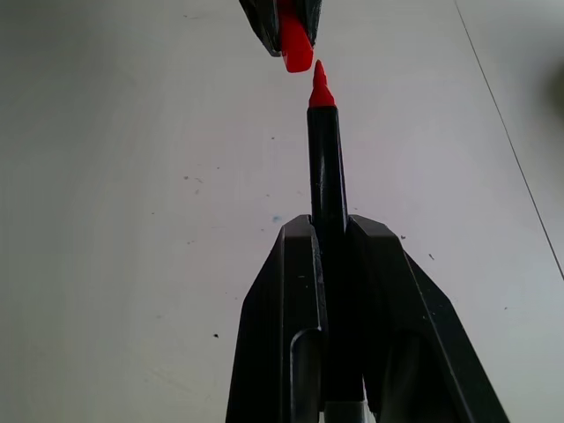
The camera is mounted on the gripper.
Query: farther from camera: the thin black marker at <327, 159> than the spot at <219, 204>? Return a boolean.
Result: false
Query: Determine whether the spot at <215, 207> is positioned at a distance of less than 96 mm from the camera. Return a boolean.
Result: false
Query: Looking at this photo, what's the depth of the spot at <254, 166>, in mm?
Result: 220 mm
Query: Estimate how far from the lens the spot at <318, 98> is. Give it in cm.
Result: 10.2 cm
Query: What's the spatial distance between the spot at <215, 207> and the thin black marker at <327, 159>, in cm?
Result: 11.7 cm
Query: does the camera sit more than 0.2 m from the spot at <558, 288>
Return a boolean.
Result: true
